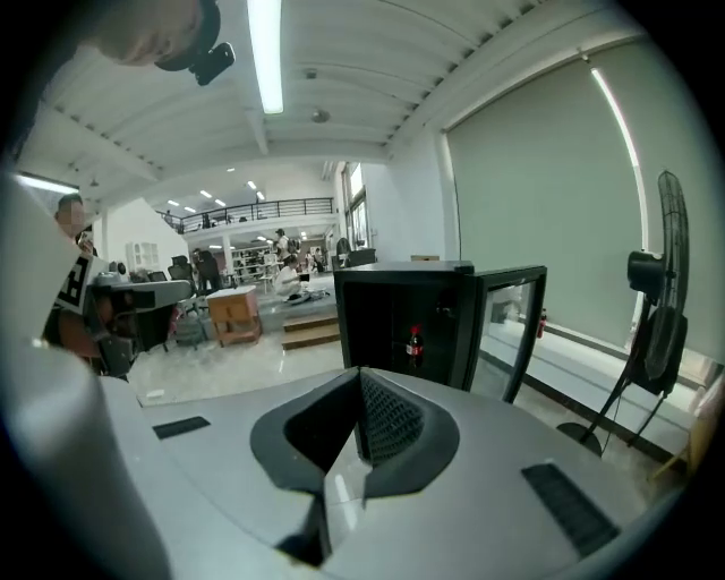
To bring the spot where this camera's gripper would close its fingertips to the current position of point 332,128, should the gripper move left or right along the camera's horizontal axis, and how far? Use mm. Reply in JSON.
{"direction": "left", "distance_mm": 385}

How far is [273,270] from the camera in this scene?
158.99 inches

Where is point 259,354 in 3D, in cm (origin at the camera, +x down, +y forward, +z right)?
(87.7, 185.5, -125.6)

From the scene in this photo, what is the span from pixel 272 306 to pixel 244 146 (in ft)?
8.51

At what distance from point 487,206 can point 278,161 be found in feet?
9.05

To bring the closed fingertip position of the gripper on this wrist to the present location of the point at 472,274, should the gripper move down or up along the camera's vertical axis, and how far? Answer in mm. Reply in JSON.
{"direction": "up", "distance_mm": 69}

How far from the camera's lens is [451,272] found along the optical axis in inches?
12.15

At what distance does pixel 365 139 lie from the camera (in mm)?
2199

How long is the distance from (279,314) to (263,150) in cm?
240.0

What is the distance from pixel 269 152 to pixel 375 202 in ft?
6.89

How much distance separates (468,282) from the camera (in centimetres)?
27.6

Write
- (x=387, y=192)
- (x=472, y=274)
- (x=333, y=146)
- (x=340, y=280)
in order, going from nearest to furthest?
1. (x=472, y=274)
2. (x=340, y=280)
3. (x=333, y=146)
4. (x=387, y=192)

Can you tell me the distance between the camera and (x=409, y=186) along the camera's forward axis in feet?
7.01

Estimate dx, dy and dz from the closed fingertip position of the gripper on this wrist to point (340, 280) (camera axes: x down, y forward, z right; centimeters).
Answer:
(-6.3, 39.4, -5.4)

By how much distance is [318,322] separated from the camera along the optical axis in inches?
92.29

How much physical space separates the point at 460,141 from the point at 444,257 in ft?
4.41

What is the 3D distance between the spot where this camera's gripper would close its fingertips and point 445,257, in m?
1.94

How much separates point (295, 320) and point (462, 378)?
2472 millimetres

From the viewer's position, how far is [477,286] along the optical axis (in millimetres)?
259

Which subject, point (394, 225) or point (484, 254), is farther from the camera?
point (394, 225)

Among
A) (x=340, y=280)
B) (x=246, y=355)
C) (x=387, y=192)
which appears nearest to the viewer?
(x=340, y=280)

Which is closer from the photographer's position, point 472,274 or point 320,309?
point 472,274

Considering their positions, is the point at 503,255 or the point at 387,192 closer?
the point at 503,255

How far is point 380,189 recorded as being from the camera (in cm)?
296.6

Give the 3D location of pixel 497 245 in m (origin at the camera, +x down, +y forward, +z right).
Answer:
(-0.362, 1.334, 1.289)

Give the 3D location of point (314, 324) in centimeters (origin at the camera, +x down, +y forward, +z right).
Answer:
(57.9, 232.9, -65.9)

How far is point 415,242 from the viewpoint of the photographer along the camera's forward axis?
2273 millimetres
